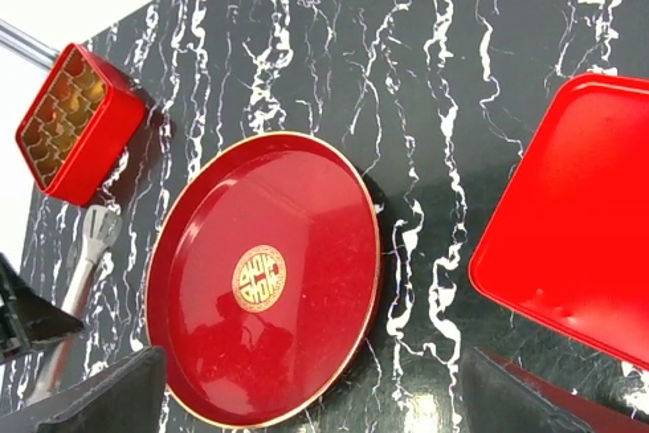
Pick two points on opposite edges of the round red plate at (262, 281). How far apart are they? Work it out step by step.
Physical span ≈ 29.7 cm
Edges: (216, 424), (311, 137)
Apparent span = sqrt((311 - 216)^2 + (424 - 137)^2) = 302 px
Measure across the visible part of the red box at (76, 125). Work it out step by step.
Physical span ≈ 20.5 cm
Edges: (38, 187), (113, 67)
Apparent span = sqrt((113 - 38)^2 + (187 - 67)^2) = 142 px
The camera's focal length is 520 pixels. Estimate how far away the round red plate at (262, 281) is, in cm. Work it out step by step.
Depth = focal length * physical span / apparent span = 520 * 29.7 / 302 = 51.1 cm
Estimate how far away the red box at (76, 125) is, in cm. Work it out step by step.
Depth = focal length * physical span / apparent span = 520 * 20.5 / 142 = 75.1 cm
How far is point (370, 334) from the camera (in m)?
0.459
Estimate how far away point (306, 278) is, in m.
0.504
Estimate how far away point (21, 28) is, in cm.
89.5
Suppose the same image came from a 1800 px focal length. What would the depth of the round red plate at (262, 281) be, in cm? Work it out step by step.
Depth = focal length * physical span / apparent span = 1800 * 29.7 / 302 = 177.0 cm
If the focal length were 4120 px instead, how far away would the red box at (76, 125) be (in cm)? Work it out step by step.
Depth = focal length * physical span / apparent span = 4120 * 20.5 / 142 = 594.8 cm
